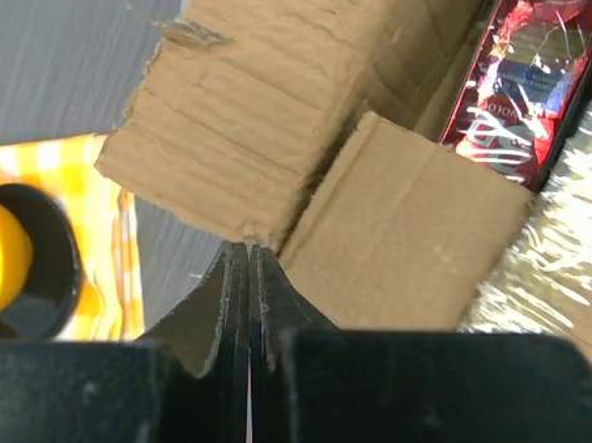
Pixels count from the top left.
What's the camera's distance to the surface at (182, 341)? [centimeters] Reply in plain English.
The range from the camera to the surface at (182, 341) is 7.9 cm.
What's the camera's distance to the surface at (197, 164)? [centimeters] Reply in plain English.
The range from the camera to the surface at (197, 164) is 18.7 cm.
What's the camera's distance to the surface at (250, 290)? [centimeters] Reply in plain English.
The range from the camera to the surface at (250, 290) is 10.6 cm.
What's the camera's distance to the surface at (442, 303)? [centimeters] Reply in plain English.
The range from the camera to the surface at (442, 303) is 18.2 cm.
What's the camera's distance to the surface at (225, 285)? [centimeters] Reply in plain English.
The range from the camera to the surface at (225, 285) is 10.8 cm.
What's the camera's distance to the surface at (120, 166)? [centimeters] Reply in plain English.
The range from the camera to the surface at (120, 166) is 18.7 cm.
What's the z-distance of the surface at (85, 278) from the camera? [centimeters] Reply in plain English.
The camera sees the surface at (85, 278) at a depth of 42.1 cm.
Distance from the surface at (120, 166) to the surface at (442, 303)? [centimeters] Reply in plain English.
The actual distance between the surface at (442, 303) and the surface at (120, 166) is close to 12.5 cm.
